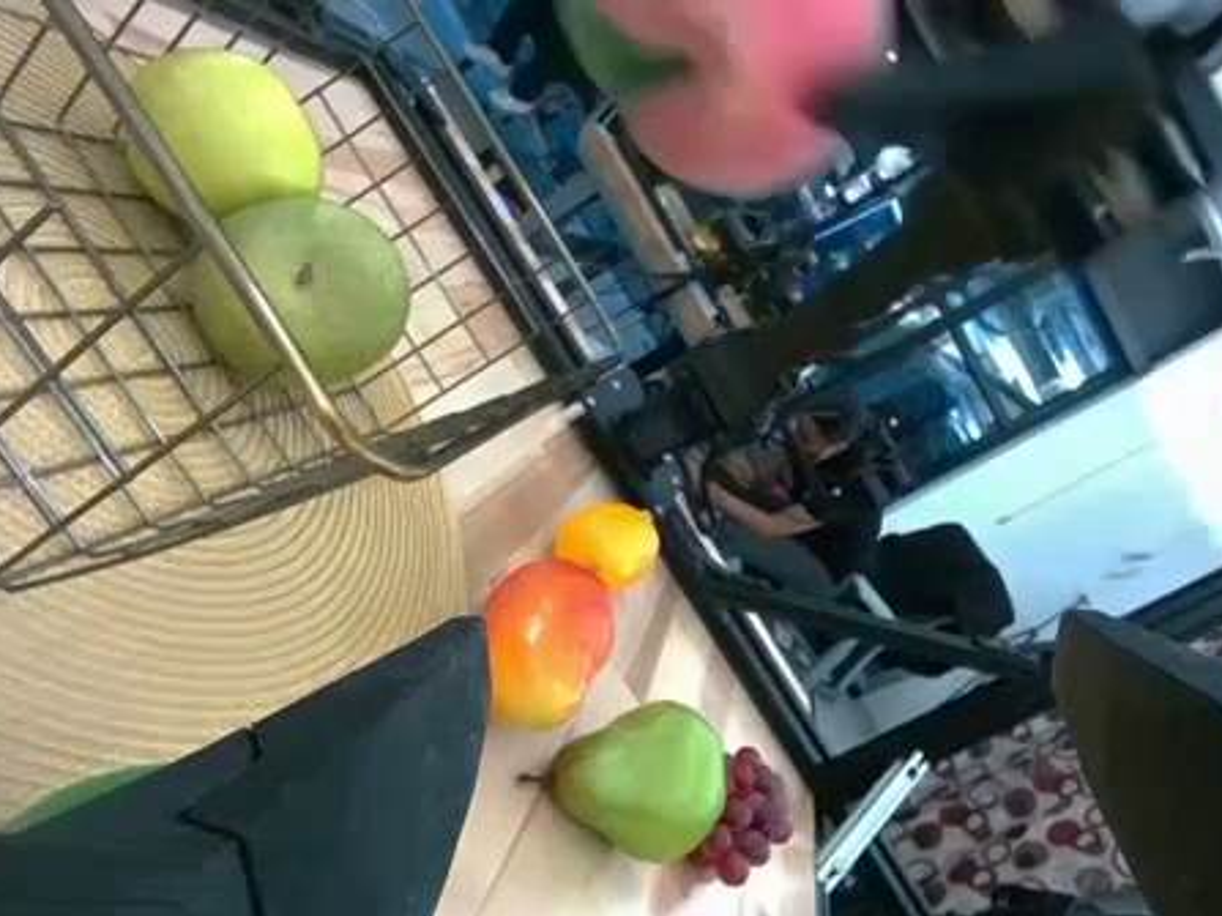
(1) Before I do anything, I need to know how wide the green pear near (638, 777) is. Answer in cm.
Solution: about 7.2 cm
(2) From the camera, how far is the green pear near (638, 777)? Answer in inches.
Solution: about 16.4 in
